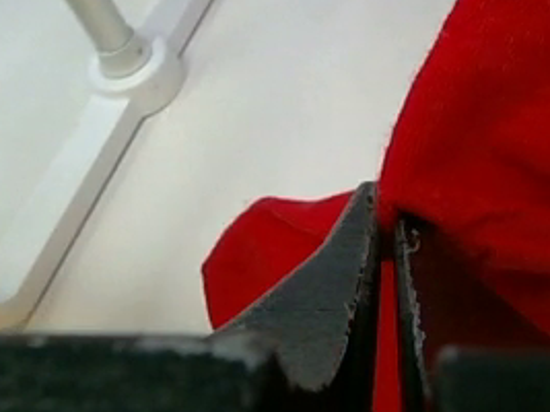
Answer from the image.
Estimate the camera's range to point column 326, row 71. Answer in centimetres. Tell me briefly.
Approximately 50.0cm.

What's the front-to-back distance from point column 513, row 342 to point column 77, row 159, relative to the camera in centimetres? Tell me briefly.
Close to 43.0cm.

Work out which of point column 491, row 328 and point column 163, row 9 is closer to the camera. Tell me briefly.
It's point column 491, row 328.

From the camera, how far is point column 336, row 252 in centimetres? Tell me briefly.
It's about 11.3cm away.

